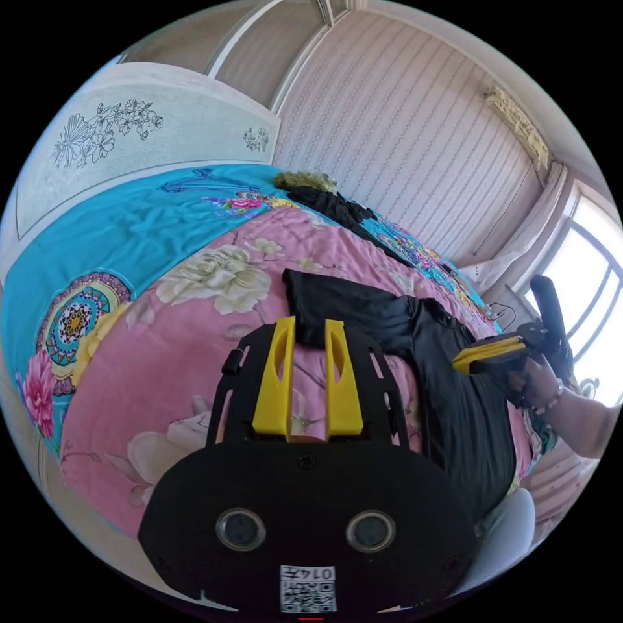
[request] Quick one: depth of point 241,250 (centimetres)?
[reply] 37.5 cm from the camera.
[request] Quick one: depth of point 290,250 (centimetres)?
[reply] 44.5 cm from the camera.
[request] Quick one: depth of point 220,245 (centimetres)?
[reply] 36.1 cm from the camera.
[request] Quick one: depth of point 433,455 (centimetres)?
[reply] 20.1 cm from the camera.
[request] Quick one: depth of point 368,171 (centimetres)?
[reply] 153.6 cm from the camera.
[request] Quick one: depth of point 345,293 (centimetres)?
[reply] 38.8 cm from the camera.
